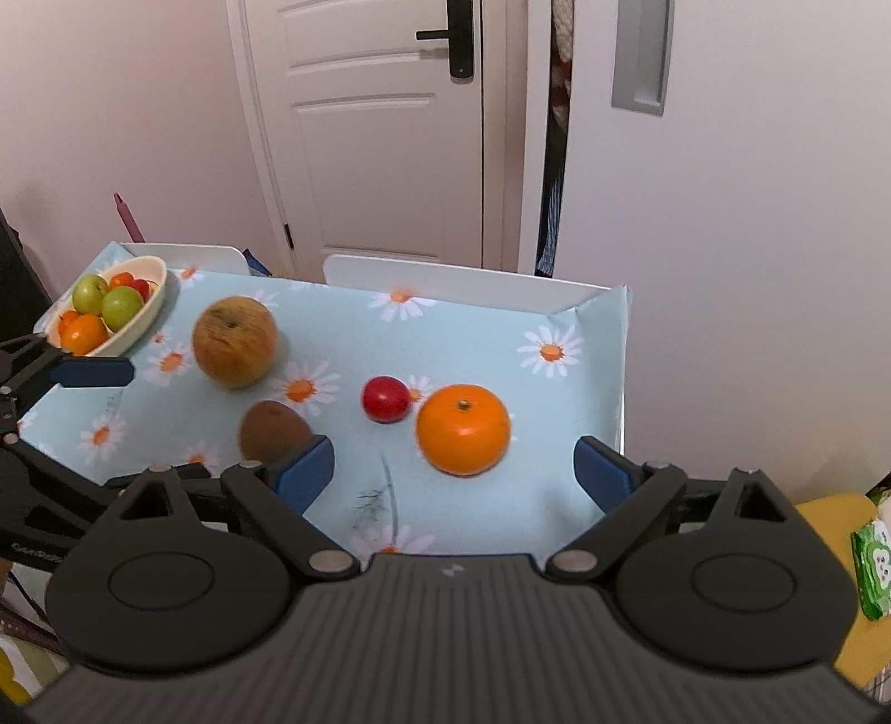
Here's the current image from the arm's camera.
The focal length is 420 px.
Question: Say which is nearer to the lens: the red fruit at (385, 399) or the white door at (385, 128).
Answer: The red fruit

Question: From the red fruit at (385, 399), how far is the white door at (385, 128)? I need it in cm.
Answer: About 109.3 centimeters

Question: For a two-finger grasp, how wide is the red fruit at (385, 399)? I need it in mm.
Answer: About 35 millimeters

